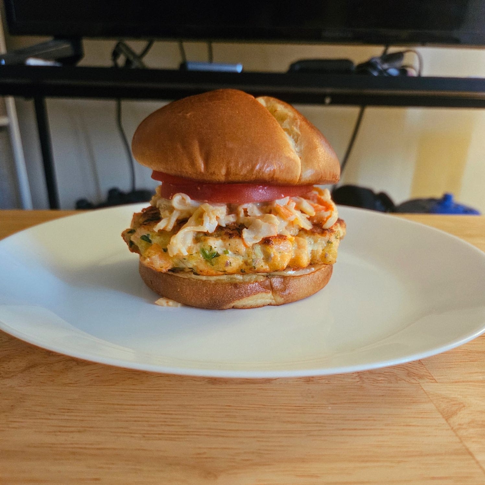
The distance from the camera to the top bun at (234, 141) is 28.1 centimeters.
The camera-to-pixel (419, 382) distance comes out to 24.5 centimeters.
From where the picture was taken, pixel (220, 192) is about 29.7 centimeters away.
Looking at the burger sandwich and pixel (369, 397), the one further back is the burger sandwich.
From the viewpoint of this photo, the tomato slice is 29.7 centimeters away.
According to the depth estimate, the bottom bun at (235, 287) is 29.6 centimeters from the camera.
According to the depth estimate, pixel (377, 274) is 33.9 centimeters from the camera.
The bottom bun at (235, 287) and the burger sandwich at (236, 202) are 4.4 centimeters apart.
